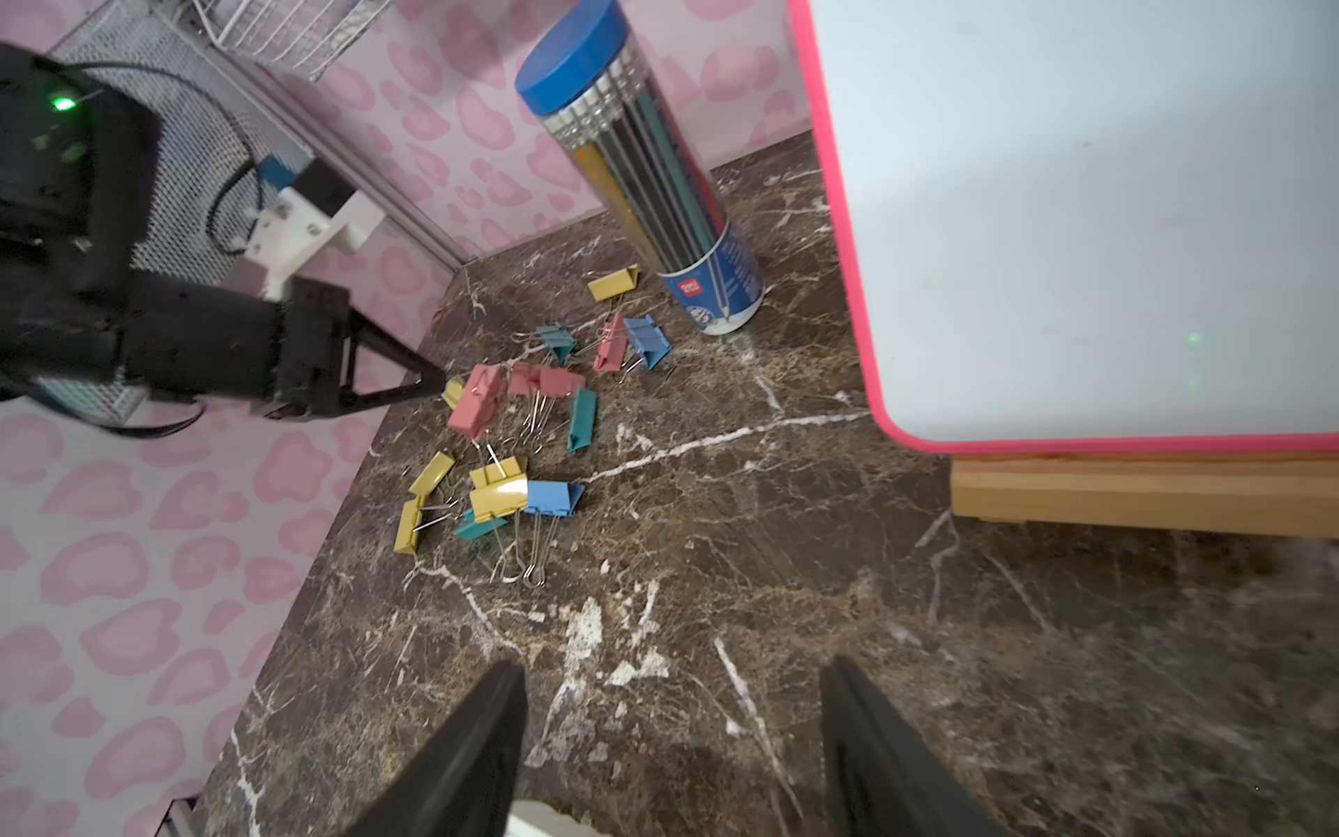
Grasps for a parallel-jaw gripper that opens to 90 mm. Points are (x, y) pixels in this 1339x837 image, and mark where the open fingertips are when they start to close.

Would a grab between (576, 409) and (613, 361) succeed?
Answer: No

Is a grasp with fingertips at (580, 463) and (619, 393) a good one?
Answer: No

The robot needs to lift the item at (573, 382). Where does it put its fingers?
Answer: [[557, 417], [592, 372]]

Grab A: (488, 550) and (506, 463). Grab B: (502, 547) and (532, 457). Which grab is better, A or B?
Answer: B

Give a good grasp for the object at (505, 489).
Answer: [[524, 543], [540, 453]]

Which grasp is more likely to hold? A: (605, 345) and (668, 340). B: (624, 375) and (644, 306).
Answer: B

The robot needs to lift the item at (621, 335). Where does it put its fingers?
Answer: [[619, 382], [650, 306]]

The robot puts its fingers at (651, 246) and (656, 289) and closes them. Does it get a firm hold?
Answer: No

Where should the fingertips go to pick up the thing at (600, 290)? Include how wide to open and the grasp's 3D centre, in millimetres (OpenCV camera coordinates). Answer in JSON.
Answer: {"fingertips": [[614, 270], [617, 313]], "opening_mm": 63, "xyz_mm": [-49, -123, 478]}

